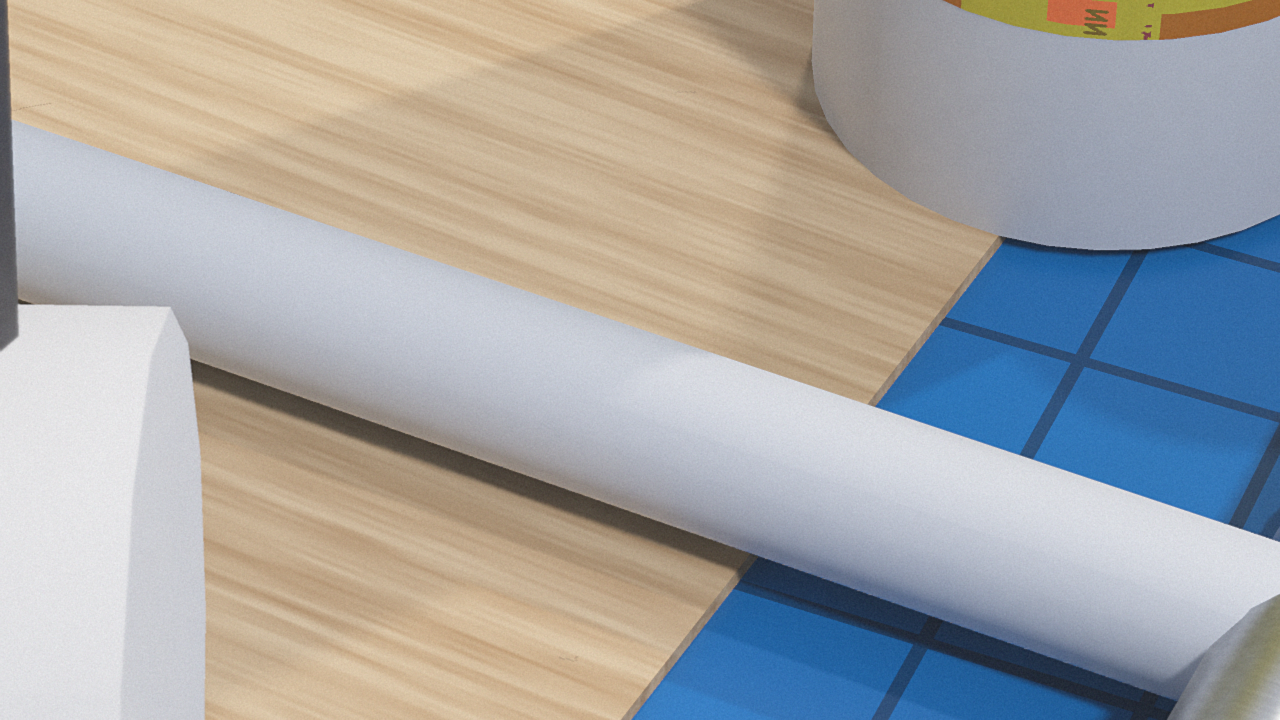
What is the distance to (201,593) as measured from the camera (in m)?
0.456

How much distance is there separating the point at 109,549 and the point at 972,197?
0.365m

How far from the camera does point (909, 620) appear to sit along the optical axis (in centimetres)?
68.7

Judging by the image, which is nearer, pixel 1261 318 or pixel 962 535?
pixel 962 535

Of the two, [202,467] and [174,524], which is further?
[202,467]

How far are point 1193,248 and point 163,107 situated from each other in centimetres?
16.1

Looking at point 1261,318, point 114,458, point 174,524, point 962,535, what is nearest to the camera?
point 114,458

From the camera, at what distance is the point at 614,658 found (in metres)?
0.677

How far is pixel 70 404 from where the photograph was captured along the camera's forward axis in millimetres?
402

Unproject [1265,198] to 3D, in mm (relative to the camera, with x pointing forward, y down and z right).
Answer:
(745, -24, 95)

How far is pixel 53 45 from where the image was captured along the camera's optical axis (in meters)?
0.778

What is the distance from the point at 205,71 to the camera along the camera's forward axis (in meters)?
0.774

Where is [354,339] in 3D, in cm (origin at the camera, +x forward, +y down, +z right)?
(69.5, -0.3, -4.0)

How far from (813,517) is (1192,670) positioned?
2.21 inches

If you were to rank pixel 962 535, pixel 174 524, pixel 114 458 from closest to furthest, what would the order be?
1. pixel 114 458
2. pixel 174 524
3. pixel 962 535

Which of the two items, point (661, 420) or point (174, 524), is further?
point (661, 420)

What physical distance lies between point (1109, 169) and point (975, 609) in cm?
9.4

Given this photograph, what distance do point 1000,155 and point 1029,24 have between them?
0.084 feet

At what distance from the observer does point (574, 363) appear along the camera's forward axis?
0.685 m

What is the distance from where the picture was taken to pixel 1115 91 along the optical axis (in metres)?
0.723

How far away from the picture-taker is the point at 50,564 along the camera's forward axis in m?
0.391

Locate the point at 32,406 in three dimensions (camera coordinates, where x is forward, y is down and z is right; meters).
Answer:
(0.402, 0.004, -0.050)
